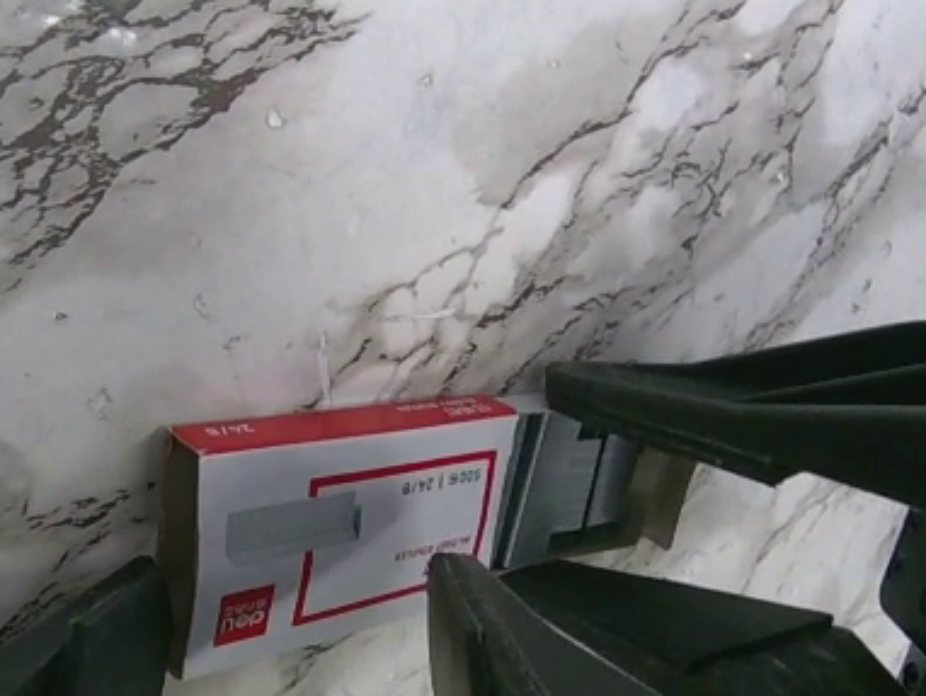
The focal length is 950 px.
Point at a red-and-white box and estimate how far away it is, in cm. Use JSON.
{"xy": [309, 522], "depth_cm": 15.2}
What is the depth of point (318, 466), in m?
0.150
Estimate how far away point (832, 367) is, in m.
0.181
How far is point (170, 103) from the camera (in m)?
0.127
